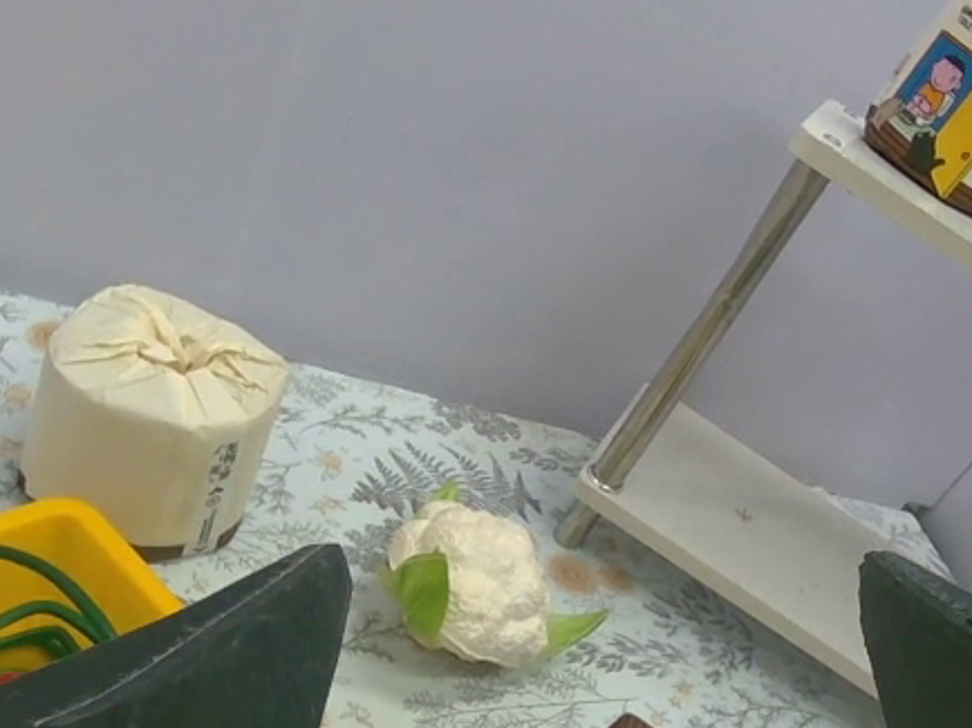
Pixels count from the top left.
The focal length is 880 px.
**Would someone who claims the labelled cream roll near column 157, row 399 lies right of the image centre be mistaken?**
yes

**If a printed copy of the photo were rotated by 180 degrees once, where would the labelled cream roll be, right or left?**
right

